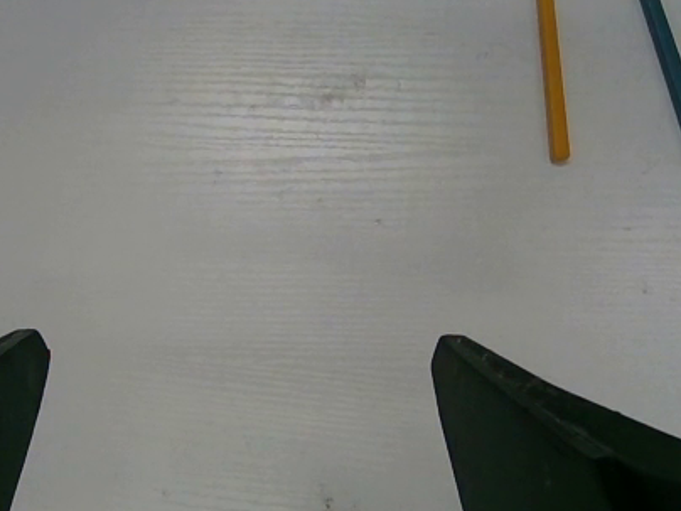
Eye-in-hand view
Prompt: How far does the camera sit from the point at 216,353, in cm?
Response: 29.2 cm

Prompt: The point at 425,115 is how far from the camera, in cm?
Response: 29.4 cm

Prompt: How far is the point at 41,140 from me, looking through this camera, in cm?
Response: 30.4 cm

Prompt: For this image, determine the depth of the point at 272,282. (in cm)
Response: 29.3 cm

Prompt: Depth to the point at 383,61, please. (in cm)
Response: 29.6 cm

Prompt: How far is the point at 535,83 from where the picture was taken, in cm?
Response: 29.2 cm

